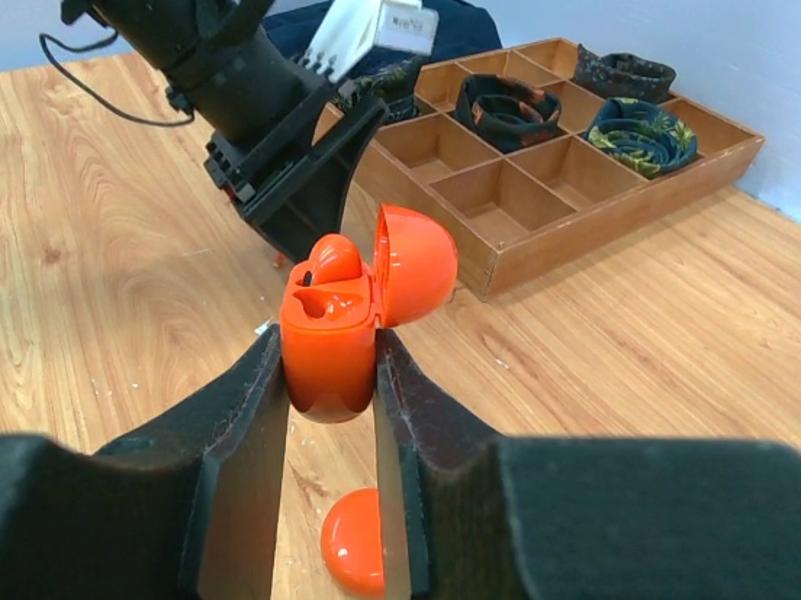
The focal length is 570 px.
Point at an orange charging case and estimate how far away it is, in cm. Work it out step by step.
Position in the image: (337, 303)
Opposite edges: (288, 393), (421, 215)
Size in pixels = √((421 − 288)² + (393 − 215)²) = 222 px
Actual size ≈ 4.7 cm
Distance = focal length × actual size ÷ size in pixels = 570 × 4.7 ÷ 222 = 12.1 cm
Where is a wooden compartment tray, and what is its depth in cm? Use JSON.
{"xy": [537, 206], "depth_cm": 45.2}
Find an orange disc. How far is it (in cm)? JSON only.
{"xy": [353, 552], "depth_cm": 25.7}
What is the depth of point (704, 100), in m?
0.58
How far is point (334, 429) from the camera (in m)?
0.33
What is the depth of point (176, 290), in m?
0.40
